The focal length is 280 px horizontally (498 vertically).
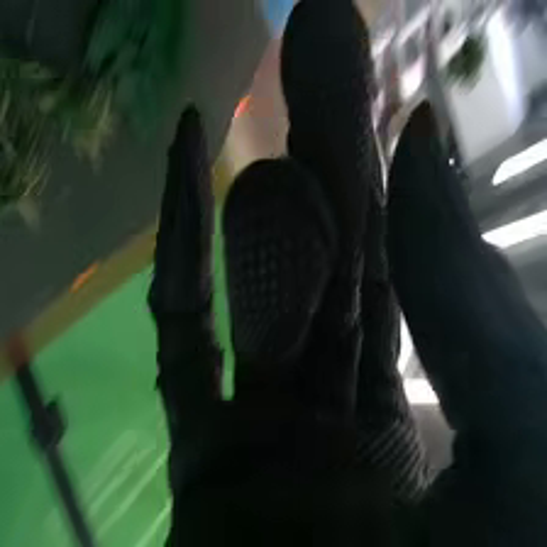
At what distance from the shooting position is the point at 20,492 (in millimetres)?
915
